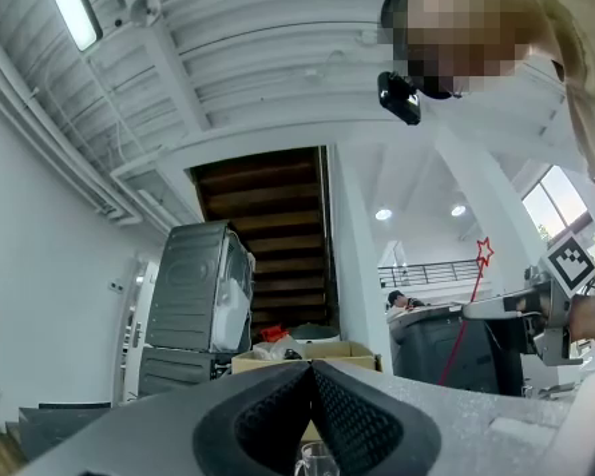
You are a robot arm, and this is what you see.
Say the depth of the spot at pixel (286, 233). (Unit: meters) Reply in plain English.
About 2.23m from the camera.

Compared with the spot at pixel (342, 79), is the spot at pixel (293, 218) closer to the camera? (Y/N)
N.

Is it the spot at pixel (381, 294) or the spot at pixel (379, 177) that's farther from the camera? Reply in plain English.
The spot at pixel (379, 177) is deeper.

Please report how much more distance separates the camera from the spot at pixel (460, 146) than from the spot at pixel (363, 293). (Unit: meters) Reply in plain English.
0.20m farther.

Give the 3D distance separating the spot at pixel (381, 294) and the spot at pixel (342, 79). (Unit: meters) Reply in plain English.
Close to 1.61m.

